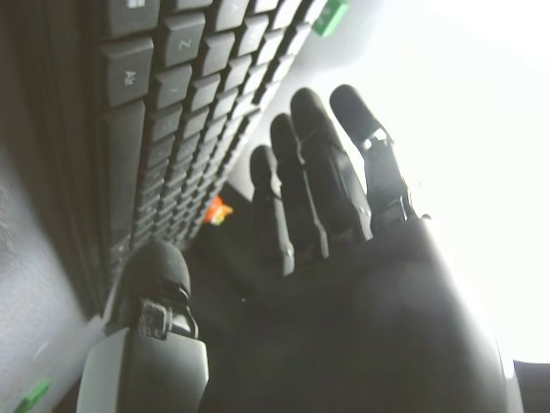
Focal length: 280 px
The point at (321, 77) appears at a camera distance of 16 inches.
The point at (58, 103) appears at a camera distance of 3 inches.
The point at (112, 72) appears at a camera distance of 3 inches.
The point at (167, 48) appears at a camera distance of 3 inches.
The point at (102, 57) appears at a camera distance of 3 inches.
